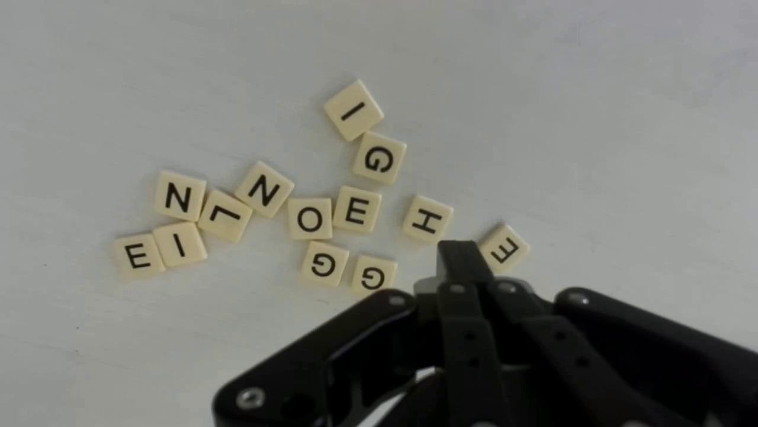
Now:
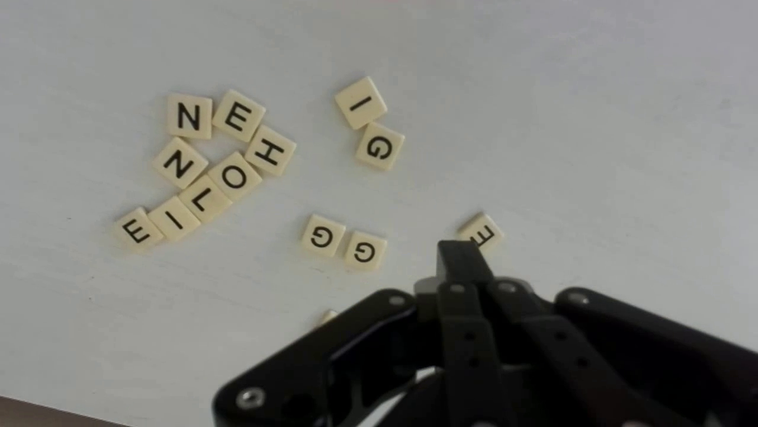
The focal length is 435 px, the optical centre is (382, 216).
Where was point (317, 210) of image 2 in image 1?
[315, 236]
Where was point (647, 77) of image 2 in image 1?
[681, 53]
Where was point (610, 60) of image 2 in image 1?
[636, 37]
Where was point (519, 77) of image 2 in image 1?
[531, 66]
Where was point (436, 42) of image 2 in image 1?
[433, 36]
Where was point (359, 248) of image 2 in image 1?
[366, 274]
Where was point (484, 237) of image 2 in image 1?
[507, 251]
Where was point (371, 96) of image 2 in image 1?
[363, 102]
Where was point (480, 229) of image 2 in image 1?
[502, 242]
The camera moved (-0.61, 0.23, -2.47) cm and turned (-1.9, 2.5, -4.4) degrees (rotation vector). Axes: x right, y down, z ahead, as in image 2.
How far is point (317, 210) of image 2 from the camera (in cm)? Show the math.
Match in image 1: (315, 236)
Lens distortion: small
With the camera's turn undone = (315, 236) rotated by (1.9, -2.5, 4.4) degrees = (295, 216)
Disparity in x = 295 - 317 = -22 px
Pixels from centre = 295 - 382 = -87 px
Depth = (focal length · move right - pixels from centre · move ahead) / disparity = (435 · (-0.61) - (-87) · (-2.47)) / (-22) = (-265.35 - 214.89) / (-22) = -480.24 / (-22) = 21.8 cm
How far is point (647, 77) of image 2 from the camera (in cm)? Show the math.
Match in image 1: (681, 53)
Lens distortion: small
With the camera's turn undone = (681, 53) rotated by (1.9, -2.5, 4.4) degrees = (669, 64)
Disparity in x = 669 - 647 = 22 px
Pixels from centre = 669 - 382 = 287 px
Depth = (focal length · move right - pixels from centre · move ahead) / disparity = (435 · (-0.61) - 287 · (-2.47)) / 22 = (-265.35 - (-708.89)) / 22 = 443.54 / 22 = 20.2 cm
